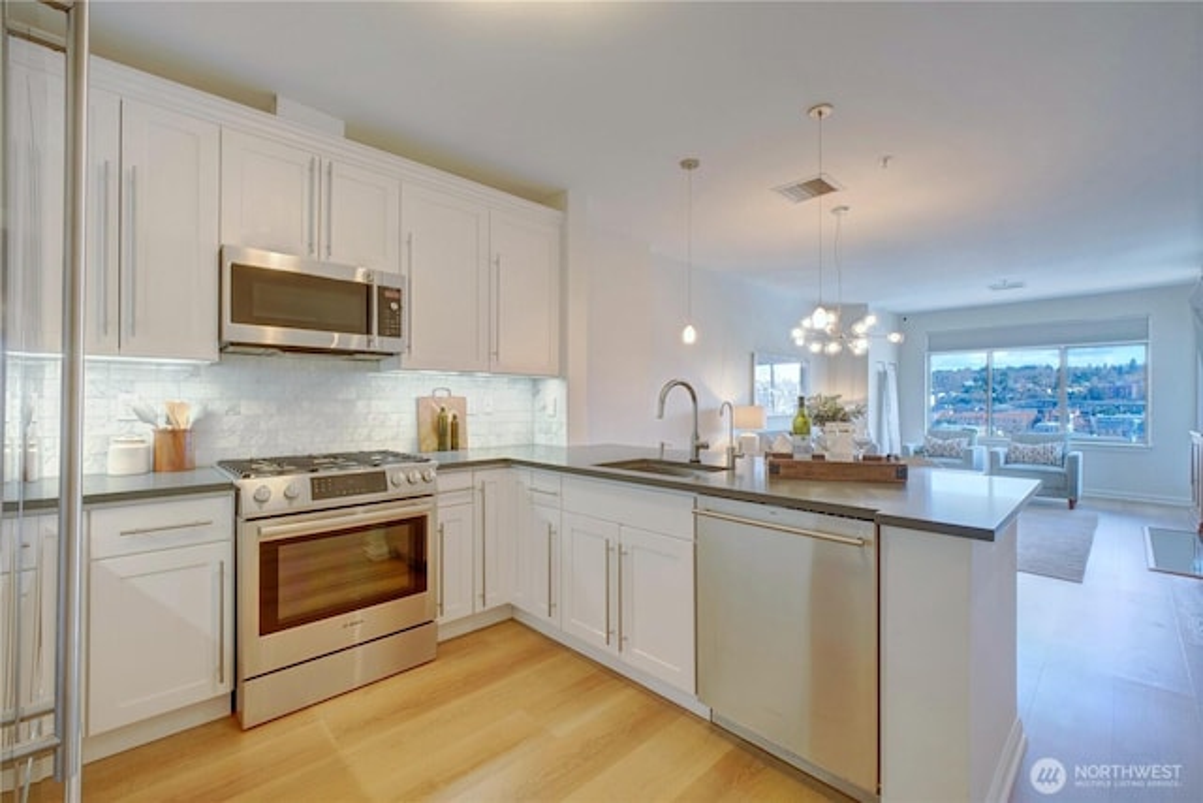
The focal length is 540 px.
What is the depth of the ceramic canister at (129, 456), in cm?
226.0
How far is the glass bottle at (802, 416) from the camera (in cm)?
278.5
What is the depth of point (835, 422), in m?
2.367
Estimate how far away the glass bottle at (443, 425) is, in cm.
332.0
